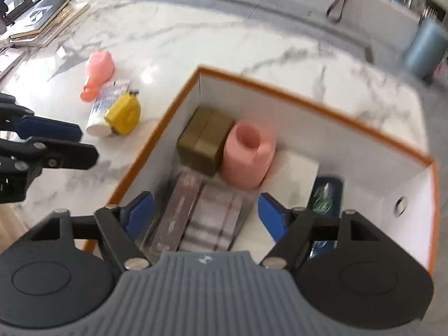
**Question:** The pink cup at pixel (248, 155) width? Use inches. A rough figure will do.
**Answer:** 2 in

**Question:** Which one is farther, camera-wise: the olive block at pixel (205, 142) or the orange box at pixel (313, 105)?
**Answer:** The olive block

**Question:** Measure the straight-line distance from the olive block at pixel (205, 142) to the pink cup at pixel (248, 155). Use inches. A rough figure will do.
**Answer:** 2 in

